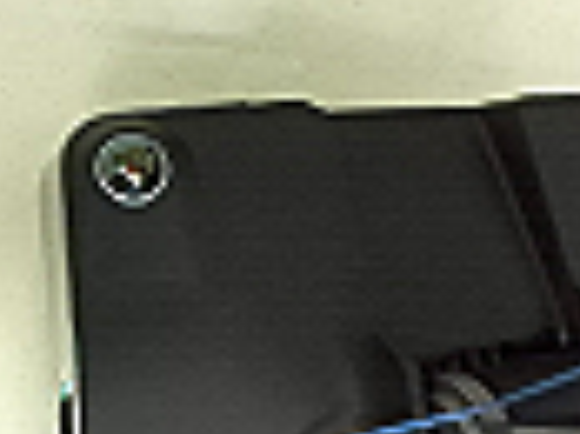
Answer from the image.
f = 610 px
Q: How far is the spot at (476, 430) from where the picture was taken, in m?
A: Roughly 0.364 meters
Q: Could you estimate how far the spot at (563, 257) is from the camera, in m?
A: Roughly 0.534 meters
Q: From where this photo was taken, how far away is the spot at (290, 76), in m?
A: Roughly 0.837 meters
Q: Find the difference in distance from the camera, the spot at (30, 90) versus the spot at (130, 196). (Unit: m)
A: Roughly 0.291 meters
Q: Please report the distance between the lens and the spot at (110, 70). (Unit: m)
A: Roughly 0.768 meters
